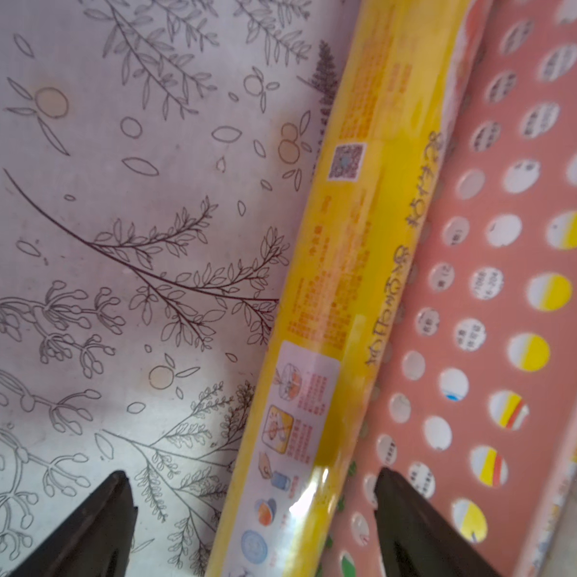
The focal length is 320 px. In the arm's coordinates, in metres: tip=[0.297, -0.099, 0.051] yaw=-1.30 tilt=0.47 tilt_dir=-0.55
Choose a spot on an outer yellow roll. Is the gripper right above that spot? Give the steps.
Outer yellow roll: pixel (406, 75)
Where the gripper would land: (247, 453)
Gap right in the image ≈ 0.044 m
Gap up in the image ≈ 0.108 m
Image right, in the arm's axes = (cos(yaw), sin(yaw)) = (cos(-1.30), sin(-1.30)) = (0.267, -0.964)
Image up, in the arm's axes = (-sin(yaw), cos(yaw)) = (0.964, 0.267)
Move = gap right × image right + gap up × image up = 0.044 × (0.267, -0.964) + 0.108 × (0.964, 0.267) = (0.116, -0.014) m
New position = tip + move = (0.297, -0.099) + (0.116, -0.014) = (0.413, -0.113) m
Distance to move = √(0.116² + (-0.014)²) = 0.117 m
Lined up (within 0.02 m)? 0.117 ≥ 0.02, so no
